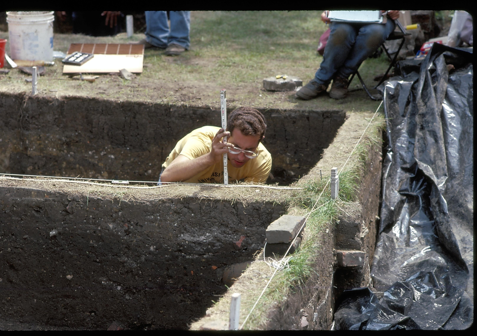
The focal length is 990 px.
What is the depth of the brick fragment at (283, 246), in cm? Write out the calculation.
Endpoints: (265, 251), (301, 243)
Actual size ~ 20.7 cm
Size in pixels = sqrt((301 - 265)**2 + (251 - 243)**2) = 37 px
Distance = focal length * actual size / size in pixels = 990 * 20.7 / 37 = 553.9 cm
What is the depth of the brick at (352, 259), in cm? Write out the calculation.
Endpoints: (336, 258), (364, 258)
Actual size ~ 18.6 cm
Size in pixels = 364 - 336 = 28 px
Distance = focal length * actual size / size in pixels = 990 * 18.6 / 28 = 657.6 cm
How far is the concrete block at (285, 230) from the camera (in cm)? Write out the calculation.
Endpoints: (267, 242), (305, 218)
Actual size ~ 24.6 cm
Size in pixels = sqrt((305 - 267)**2 + (242 - 218)**2) = 45 px
Distance = focal length * actual size / size in pixels = 990 * 24.6 / 45 = 541.2 cm
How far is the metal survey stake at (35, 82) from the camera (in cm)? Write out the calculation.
Endpoints: (34, 66), (34, 95)
Actual size ~ 31.2 cm
Size in pixels = 95 - 66 = 29 px
Distance = focal length * actual size / size in pixels = 990 * 31.2 / 29 = 1065.1 cm
